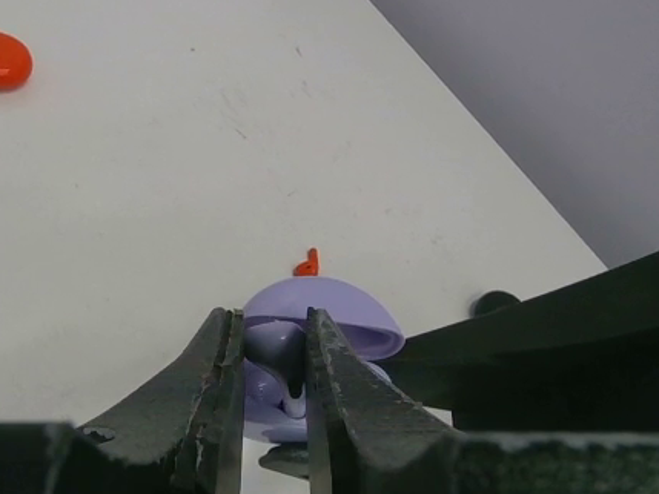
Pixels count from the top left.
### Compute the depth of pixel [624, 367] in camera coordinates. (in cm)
Its depth is about 17.5 centimeters.

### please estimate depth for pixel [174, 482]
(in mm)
Approximately 60 millimeters.

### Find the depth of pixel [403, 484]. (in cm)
I'd say 4.4 centimeters.

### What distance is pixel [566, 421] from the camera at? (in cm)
18.5 centimeters, roughly.

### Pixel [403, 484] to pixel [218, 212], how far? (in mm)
Looks like 409 millimeters.

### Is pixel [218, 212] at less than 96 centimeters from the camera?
Yes

